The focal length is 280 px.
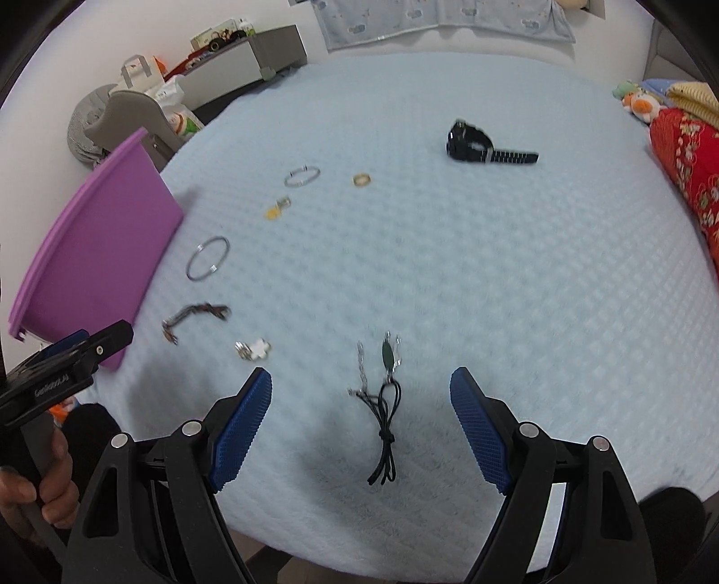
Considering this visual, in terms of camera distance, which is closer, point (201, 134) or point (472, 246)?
point (472, 246)

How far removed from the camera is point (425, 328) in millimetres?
215

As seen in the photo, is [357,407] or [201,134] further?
[201,134]

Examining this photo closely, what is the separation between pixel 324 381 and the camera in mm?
210

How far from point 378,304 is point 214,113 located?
1.233m

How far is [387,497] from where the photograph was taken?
158 millimetres

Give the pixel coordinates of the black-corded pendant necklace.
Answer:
[382, 404]

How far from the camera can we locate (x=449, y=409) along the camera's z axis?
18.1cm

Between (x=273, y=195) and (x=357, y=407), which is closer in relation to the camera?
(x=357, y=407)

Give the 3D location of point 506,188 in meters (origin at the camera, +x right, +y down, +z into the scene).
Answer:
(0.173, -0.140, 0.276)

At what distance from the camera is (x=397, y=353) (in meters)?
0.209

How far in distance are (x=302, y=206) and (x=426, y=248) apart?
16.7 cm

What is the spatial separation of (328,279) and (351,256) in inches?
1.28

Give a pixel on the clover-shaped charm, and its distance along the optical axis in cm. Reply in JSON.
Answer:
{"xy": [254, 349], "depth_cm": 23.3}

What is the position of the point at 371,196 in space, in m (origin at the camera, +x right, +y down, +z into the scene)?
(0.012, -0.129, 0.306)

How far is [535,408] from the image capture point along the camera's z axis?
165 millimetres

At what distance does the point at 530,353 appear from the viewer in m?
0.186

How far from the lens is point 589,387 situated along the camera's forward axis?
0.520 ft

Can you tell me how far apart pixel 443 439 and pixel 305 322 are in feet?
0.487
